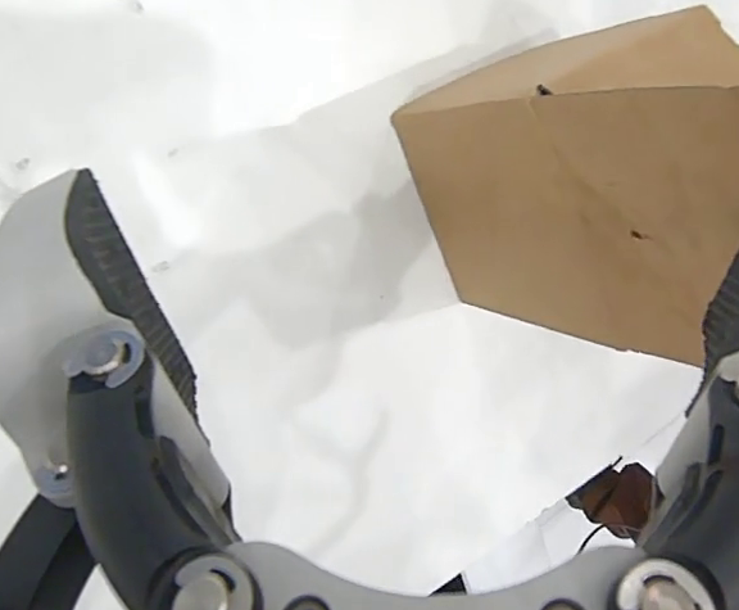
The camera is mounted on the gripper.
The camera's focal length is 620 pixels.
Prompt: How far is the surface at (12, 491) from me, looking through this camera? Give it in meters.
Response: 0.188 m.

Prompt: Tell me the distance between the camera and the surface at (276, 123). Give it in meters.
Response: 0.200 m.

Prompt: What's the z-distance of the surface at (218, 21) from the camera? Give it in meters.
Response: 0.184 m.

